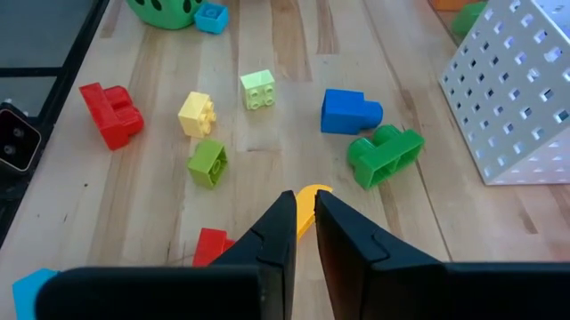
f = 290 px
What's the z-distance of point [38, 234] from the camera (mm)? Answer in JSON. Answer: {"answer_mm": 237}
Tell me the distance from the viewpoint to the red brick at pixel [111, 114]. Report lengths in mm. Answer in JSON. Answer: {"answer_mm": 266}
Compute the norm of the vector from the green brick at pixel [385, 153] to the blue brick at pixel [349, 111]. Report lengths in mm. Answer in JSON. Answer: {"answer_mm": 54}
distance camera point [141, 186]
Report lengths in mm. Answer in JSON. Answer: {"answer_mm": 263}
depth of the green brick at pixel [385, 153]
Report lengths in mm. Answer in JSON. Answer: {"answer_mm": 252}
Depth to the blue brick at pixel [349, 111], please. Report lengths in mm. Answer in JSON. Answer: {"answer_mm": 277}
Camera-to-point [379, 183] range (mm)? Answer in JSON. Answer: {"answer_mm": 272}
Depth estimate for point [39, 267], please. Report lengths in mm. Answer in JSON. Answer: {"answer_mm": 224}
